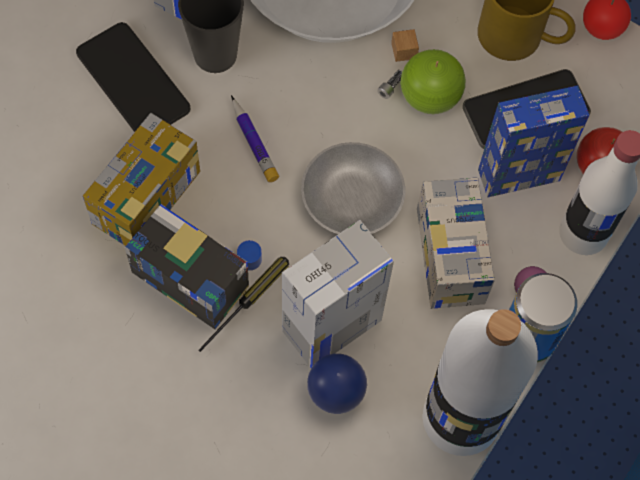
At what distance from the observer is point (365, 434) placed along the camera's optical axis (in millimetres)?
1463

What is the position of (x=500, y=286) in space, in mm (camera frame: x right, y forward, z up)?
(212, 1537, -55)

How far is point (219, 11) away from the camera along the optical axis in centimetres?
161.3

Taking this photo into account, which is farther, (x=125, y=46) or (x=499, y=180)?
(x=125, y=46)

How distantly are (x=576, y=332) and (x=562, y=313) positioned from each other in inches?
45.08

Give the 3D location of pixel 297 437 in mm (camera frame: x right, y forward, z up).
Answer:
(-25, 1459, -220)

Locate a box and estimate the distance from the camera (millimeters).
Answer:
(532,140), 1462 millimeters

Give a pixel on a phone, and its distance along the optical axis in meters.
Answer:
(132, 77), 1.626 meters

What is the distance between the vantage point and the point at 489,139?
1.514 meters

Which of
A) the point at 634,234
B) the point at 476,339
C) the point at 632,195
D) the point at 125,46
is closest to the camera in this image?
the point at 476,339

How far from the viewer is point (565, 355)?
249.3 cm

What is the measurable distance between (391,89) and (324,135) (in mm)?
102

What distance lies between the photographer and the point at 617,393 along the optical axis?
8.091ft

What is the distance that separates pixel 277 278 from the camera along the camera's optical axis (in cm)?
152.6

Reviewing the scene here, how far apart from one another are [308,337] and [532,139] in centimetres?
33.4

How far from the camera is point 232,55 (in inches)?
63.60

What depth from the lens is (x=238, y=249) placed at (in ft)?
4.991

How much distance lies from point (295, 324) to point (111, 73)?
16.85 inches

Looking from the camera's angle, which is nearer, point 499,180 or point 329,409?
point 329,409
